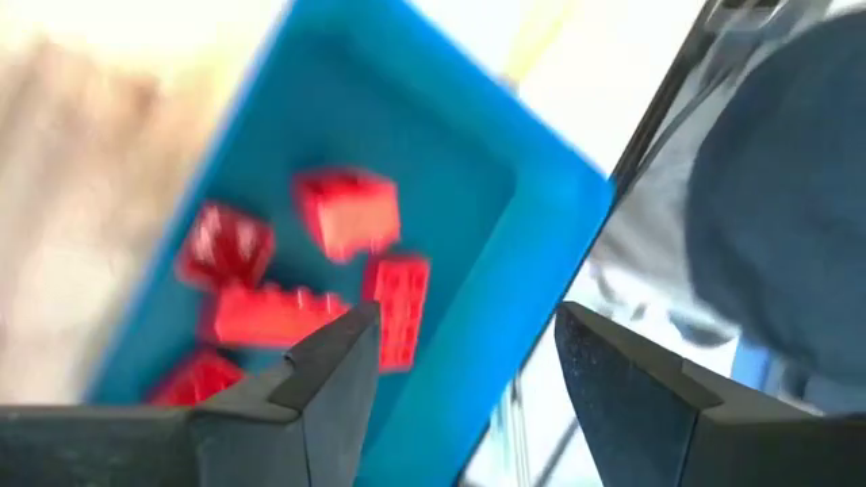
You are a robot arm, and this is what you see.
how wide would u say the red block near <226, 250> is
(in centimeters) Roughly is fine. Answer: Probably around 4 centimeters.
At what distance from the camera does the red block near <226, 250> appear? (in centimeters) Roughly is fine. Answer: Estimated at 20 centimeters.
